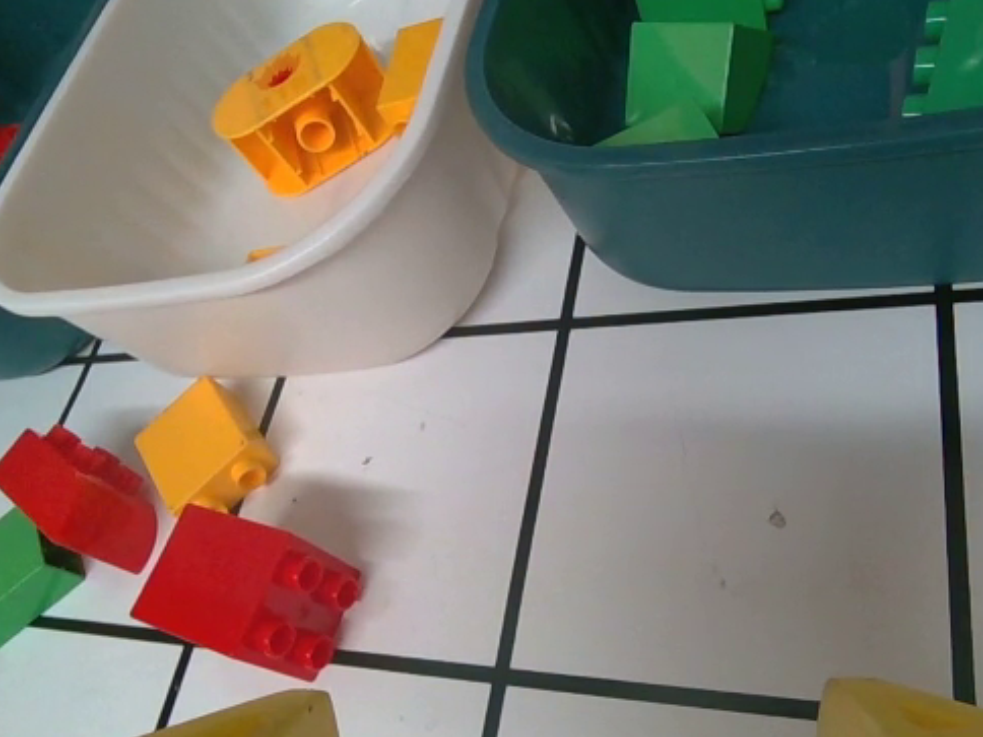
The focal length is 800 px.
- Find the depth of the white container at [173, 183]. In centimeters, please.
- 30.7cm
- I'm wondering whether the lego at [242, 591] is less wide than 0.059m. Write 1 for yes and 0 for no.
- 1
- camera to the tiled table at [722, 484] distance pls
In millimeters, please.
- 193mm
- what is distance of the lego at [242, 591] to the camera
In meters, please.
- 0.191m
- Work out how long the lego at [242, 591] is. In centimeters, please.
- 4.8cm
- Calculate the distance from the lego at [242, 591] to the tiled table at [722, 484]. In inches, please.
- 4.6in
